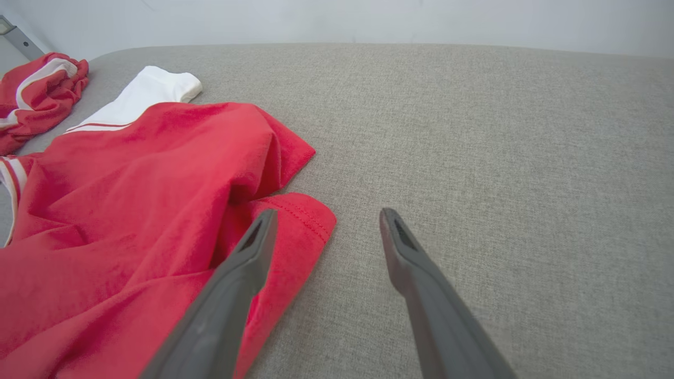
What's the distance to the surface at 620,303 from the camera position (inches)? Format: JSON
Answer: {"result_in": 4.8}
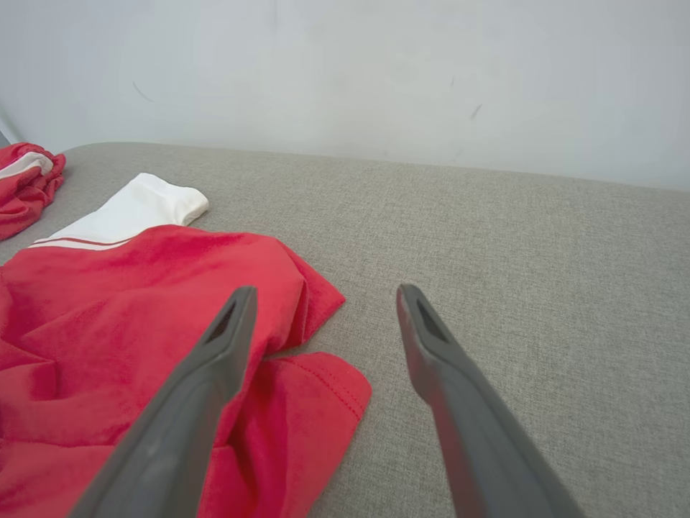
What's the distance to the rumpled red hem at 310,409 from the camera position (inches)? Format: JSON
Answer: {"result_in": 6.0}
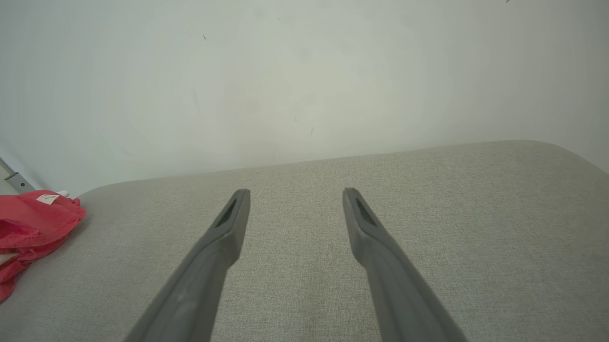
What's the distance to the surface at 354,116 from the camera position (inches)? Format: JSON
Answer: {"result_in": 20.3}
